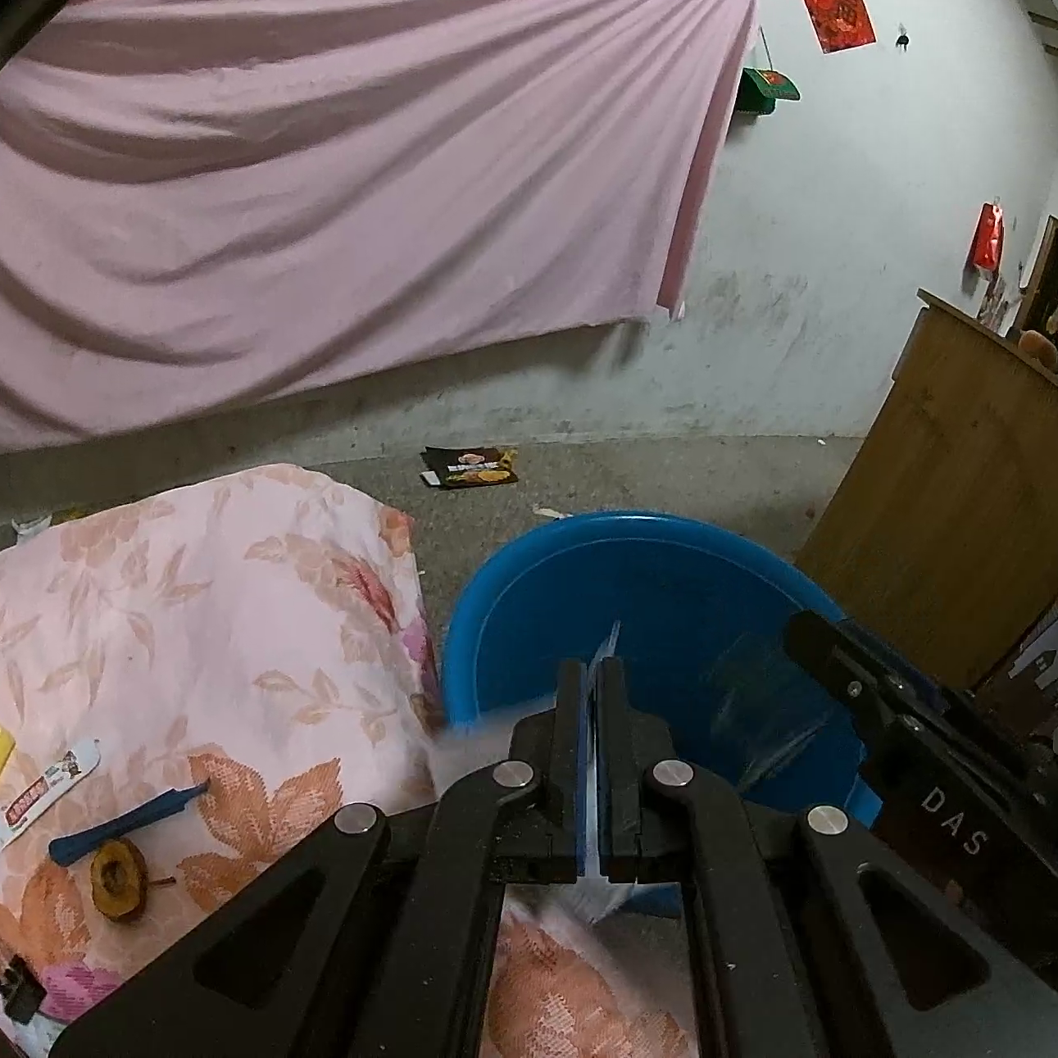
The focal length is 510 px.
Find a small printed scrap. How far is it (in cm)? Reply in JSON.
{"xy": [458, 468], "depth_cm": 113.3}
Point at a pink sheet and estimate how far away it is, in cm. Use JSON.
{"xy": [513, 202], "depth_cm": 77.5}
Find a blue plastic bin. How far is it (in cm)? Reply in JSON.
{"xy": [700, 601], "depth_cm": 37.3}
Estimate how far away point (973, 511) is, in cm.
54.3
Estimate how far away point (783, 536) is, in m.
1.287
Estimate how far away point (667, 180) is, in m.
0.854
